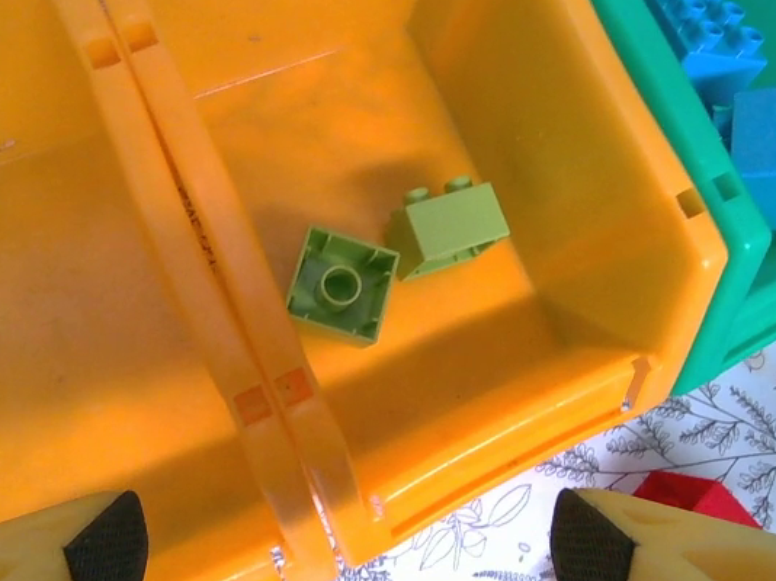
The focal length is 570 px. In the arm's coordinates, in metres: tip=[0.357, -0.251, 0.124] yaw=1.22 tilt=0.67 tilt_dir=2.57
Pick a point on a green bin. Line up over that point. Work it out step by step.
Green bin: pixel (653, 92)
Spot straight below the gripper: (322, 492)
Error right in the picture ~ 0.088 m
Error up in the picture ~ 0.100 m
Picture right, in the arm's axes = (cos(yaw), sin(yaw)) = (cos(1.22), sin(1.22)) = (0.344, 0.939)
Picture up, in the arm's axes = (-sin(yaw), cos(yaw)) = (-0.939, 0.344)
Move = error right * picture right + error up * picture up = 0.088 * (0.344, 0.939) + 0.100 * (-0.939, 0.344) = (-0.064, 0.117) m
Goal = tip + move = (0.357, -0.251) + (-0.064, 0.117) = (0.293, -0.134) m
Length of the move = sqrt((-0.064)**2 + 0.117**2) = 0.133 m
Lined up before the move (within 0.02 m)? 0.133 >= 0.02, so no
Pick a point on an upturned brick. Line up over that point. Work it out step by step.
Upturned brick: pixel (342, 283)
Spot straight below the gripper: (322, 492)
Error right in the picture ~ 0.013 m
Error up in the picture ~ 0.060 m
Picture right, in the arm's axes = (cos(yaw), sin(yaw)) = (cos(1.22), sin(1.22)) = (0.344, 0.939)
Picture up, in the arm's axes = (-sin(yaw), cos(yaw)) = (-0.939, 0.344)
Move = error right * picture right + error up * picture up = 0.013 * (0.344, 0.939) + 0.060 * (-0.939, 0.344) = (-0.052, 0.033) m
Goal = tip + move = (0.357, -0.251) + (-0.052, 0.033) = (0.305, -0.218) m
Length of the move = sqrt((-0.052)**2 + 0.033**2) = 0.062 m
Lined up before the move (within 0.02 m)? 0.062 >= 0.02, so no
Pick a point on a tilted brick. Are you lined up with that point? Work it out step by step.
Tilted brick: pixel (449, 227)
Spot straight below the gripper: (322, 492)
Error right in the picture ~ 0.047 m
Error up in the picture ~ 0.077 m
Picture right, in the arm's axes = (cos(yaw), sin(yaw)) = (cos(1.22), sin(1.22)) = (0.344, 0.939)
Picture up, in the arm's axes = (-sin(yaw), cos(yaw)) = (-0.939, 0.344)
Move = error right * picture right + error up * picture up = 0.047 * (0.344, 0.939) + 0.077 * (-0.939, 0.344) = (-0.056, 0.071) m
Goal = tip + move = (0.357, -0.251) + (-0.056, 0.071) = (0.301, -0.180) m
Length of the move = sqrt((-0.056)**2 + 0.071**2) = 0.090 m
Lined up (within 0.02 m)? 0.090 >= 0.02, so no
